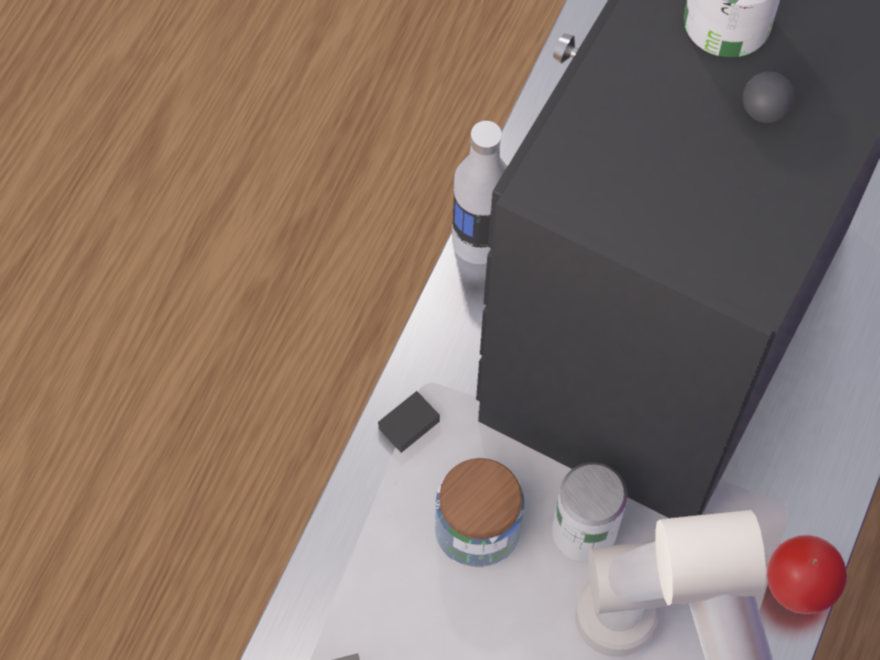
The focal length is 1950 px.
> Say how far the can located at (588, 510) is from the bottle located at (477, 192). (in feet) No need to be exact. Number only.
1
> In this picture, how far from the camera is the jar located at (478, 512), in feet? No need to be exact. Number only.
6
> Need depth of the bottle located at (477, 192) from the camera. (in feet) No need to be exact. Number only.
7
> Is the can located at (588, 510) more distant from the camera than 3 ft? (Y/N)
Y
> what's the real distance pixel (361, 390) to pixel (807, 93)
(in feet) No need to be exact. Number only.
5
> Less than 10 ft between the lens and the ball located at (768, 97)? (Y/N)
Y
